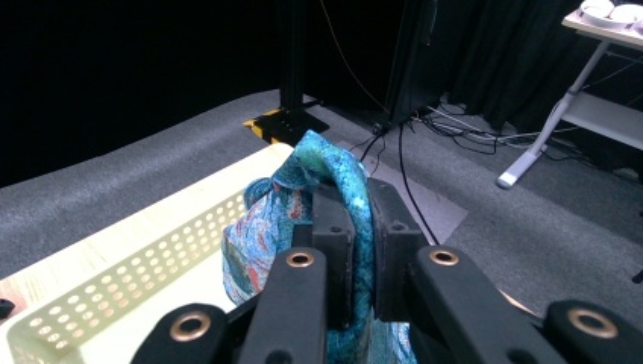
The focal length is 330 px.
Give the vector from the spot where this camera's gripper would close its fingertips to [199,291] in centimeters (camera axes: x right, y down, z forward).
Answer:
(-15.5, 12.6, 28.2)

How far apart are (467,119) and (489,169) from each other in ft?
1.515

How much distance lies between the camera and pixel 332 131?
1.821 meters

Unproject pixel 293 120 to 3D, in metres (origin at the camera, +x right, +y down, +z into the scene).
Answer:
(-0.152, -0.339, 1.829)

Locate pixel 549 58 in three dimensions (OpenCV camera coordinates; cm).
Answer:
(116.5, -62.9, 166.5)

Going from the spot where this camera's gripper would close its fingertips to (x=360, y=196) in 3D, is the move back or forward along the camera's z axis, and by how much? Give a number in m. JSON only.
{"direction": "back", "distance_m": 0.025}

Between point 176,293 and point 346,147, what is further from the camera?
point 346,147

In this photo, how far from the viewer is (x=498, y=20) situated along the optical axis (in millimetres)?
1720

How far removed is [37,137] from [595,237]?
2207 mm

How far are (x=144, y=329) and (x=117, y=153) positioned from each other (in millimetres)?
1415

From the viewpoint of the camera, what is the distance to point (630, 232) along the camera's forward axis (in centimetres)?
141.0

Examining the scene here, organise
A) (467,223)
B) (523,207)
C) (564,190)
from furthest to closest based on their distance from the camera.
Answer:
(564,190) → (523,207) → (467,223)

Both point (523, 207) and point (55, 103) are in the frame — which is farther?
point (523, 207)

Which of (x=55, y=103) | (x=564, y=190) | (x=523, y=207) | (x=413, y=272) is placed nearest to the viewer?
(x=413, y=272)

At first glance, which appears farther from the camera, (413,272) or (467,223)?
(467,223)

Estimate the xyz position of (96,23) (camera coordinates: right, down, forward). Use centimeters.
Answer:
(-74.9, -52.8, 109.0)

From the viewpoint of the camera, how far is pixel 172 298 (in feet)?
1.264

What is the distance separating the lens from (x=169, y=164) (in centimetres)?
150.6

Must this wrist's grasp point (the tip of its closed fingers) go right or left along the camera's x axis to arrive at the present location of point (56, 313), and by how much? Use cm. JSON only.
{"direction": "left", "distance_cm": 25.3}

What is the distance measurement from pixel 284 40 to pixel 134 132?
30.50 inches

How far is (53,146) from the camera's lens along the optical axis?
1.213 meters

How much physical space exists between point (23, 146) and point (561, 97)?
7.752 ft

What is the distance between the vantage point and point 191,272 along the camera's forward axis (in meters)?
0.412

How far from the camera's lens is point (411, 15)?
132.2cm

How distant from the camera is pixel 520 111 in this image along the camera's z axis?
188.1cm

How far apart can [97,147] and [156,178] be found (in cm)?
25.2

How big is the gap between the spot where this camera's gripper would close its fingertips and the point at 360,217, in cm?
2.8
